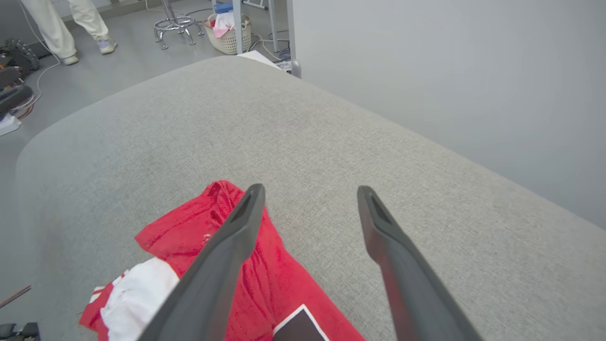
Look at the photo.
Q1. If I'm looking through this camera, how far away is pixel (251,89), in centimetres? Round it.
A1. 45 centimetres

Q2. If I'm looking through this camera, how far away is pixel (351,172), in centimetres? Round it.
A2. 30 centimetres

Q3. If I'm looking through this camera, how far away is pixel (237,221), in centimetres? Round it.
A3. 8 centimetres

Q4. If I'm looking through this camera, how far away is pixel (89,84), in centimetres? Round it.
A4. 151 centimetres

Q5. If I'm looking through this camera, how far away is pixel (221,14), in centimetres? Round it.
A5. 153 centimetres

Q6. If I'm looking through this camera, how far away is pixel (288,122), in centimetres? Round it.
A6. 37 centimetres

